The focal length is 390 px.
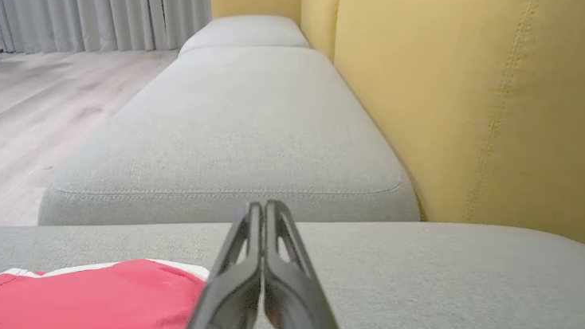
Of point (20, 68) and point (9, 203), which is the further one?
point (20, 68)

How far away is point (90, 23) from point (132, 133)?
324.3 cm

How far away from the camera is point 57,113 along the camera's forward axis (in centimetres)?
184.2

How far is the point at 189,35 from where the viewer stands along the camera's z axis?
3.396 metres

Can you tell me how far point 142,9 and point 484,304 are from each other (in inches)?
141.35

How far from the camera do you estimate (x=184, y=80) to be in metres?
0.932

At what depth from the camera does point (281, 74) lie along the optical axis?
101.5 cm

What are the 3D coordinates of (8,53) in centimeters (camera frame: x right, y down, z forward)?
(-247.2, -97.2, 323.7)

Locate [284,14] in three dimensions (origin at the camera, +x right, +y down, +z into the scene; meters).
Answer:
(-0.058, -0.958, 2.564)

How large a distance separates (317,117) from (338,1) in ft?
2.988

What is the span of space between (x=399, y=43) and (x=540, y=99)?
0.340 meters

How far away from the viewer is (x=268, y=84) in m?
0.911

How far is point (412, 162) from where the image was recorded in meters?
0.644

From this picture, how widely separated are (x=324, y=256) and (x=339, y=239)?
0.037 m

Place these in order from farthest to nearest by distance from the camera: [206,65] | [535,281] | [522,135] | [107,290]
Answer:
[206,65] → [522,135] → [535,281] → [107,290]

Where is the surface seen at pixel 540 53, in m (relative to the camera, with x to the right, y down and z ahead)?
(0.263, -0.118, 0.442)

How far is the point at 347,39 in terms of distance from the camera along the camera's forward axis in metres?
1.253

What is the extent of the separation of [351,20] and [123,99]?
4.516 feet

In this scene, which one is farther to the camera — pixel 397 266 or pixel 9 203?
pixel 9 203

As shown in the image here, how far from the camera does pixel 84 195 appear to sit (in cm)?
52.6

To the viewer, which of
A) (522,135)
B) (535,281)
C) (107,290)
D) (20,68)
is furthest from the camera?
(20,68)

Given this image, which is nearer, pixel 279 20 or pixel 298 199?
pixel 298 199

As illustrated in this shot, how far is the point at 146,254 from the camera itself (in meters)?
0.333
